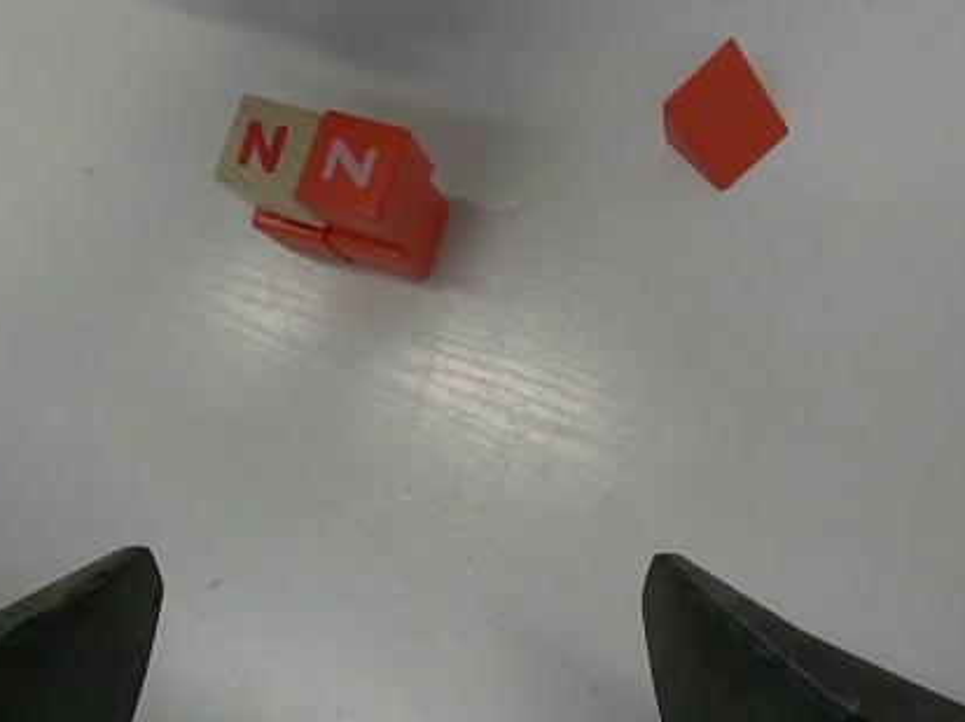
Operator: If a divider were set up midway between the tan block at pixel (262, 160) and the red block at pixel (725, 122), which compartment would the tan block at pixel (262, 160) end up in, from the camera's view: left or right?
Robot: Left.
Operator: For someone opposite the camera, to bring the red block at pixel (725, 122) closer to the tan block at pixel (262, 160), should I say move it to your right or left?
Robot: Right.
